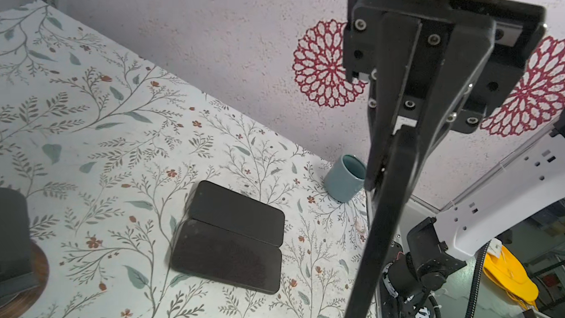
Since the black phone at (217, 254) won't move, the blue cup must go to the left in the image to meet it.
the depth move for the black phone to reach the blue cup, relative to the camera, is farther
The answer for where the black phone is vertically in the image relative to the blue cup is down.
